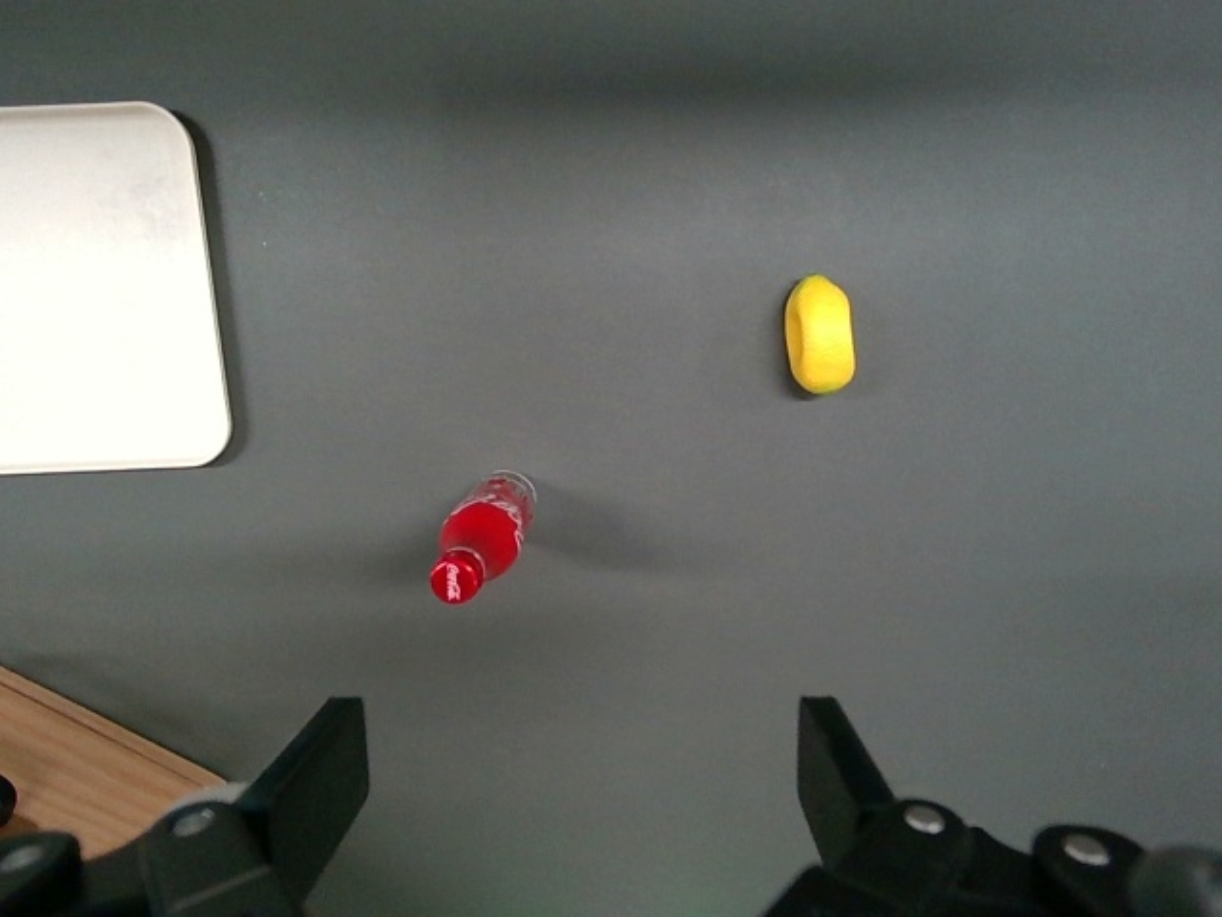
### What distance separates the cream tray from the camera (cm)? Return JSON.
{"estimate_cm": 56.0}

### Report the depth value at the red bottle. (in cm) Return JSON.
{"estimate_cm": 44.0}

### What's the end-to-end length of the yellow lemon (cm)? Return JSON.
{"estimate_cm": 8.6}

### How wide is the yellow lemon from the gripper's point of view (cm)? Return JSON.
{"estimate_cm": 5.2}

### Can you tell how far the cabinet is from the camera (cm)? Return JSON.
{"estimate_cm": 56.1}

